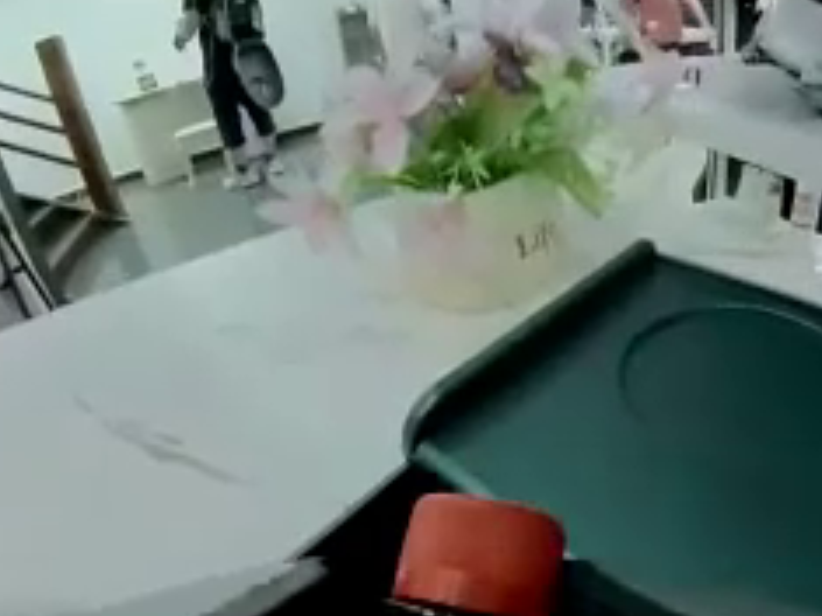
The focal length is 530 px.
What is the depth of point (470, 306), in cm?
34.2
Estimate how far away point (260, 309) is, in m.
0.395
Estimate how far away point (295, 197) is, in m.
0.293
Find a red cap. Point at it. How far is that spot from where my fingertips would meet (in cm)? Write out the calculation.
Where the fingertips would meet: pixel (410, 563), depth ≈ 10.7 cm
Red cap: pixel (477, 558), depth ≈ 8.8 cm
Forward = object depth − fingertip depth = 8.8 − 10.7 = -1.9 cm
Right of the fingertips ≈ 1.3 cm
Down from the fingertips ≈ -1.0 cm
Total distance = √(forward² + right² + down²) = √((-1.9)² + 1.3² + (-1.0)²) = 2.5 cm
